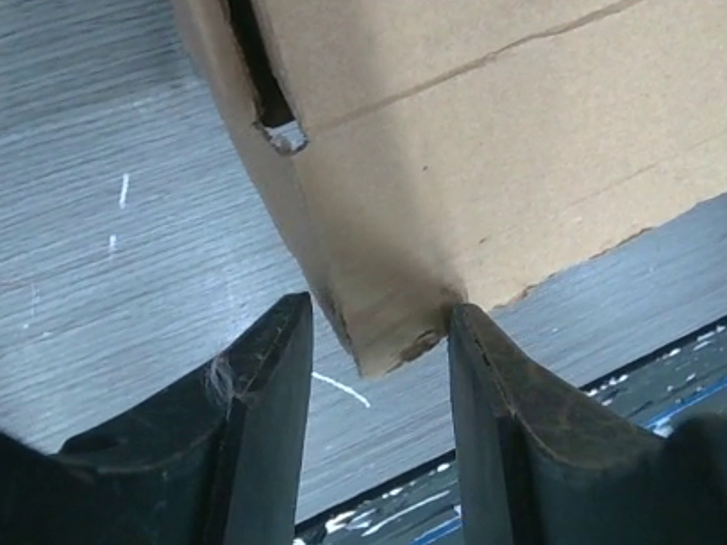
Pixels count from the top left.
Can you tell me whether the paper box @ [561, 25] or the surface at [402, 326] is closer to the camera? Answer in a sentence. Looking at the paper box @ [561, 25] and the surface at [402, 326], the camera sits closer to the paper box @ [561, 25].
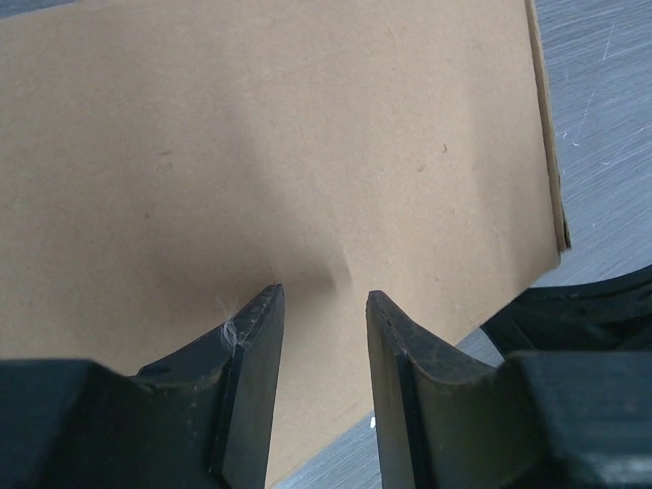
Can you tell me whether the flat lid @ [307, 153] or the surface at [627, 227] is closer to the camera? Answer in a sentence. Looking at the flat lid @ [307, 153] and the surface at [627, 227], the camera sits closer to the flat lid @ [307, 153].
